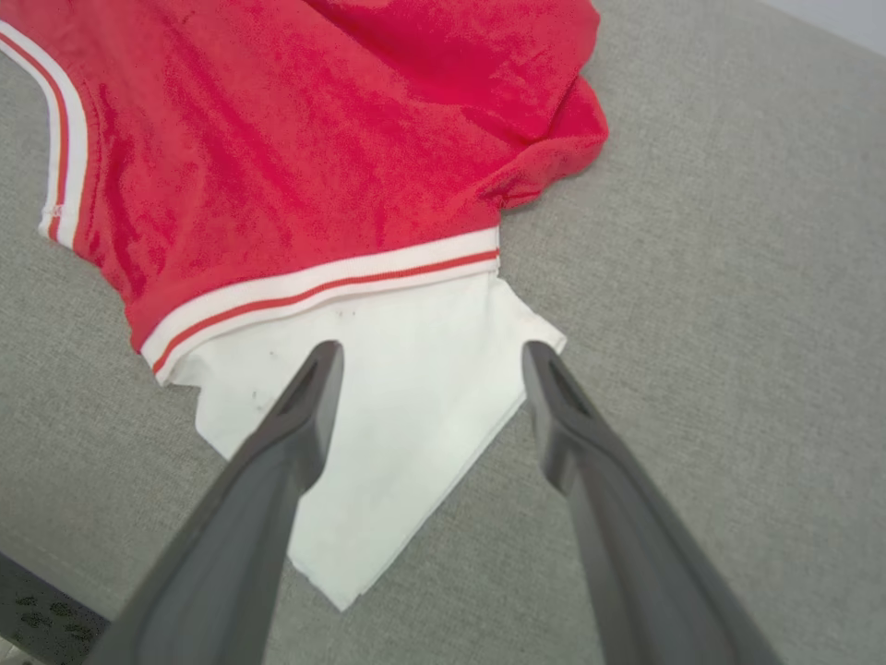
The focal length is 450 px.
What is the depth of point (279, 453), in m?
0.08
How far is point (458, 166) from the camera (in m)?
0.21
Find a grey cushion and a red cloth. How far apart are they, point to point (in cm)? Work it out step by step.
Grey cushion: at (767, 266), depth ≈ 21.6 cm
Red cloth: at (307, 135), depth ≈ 21.1 cm
Difference in the image plane ≈ 23.1 cm
Depth difference = 21.6 − 21.1 = 0.5 cm
Total distance = √(difference in the image plane² + depth difference²) = √(23.1² + 0.5²) = 23.1 cm
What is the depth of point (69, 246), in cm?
19.9
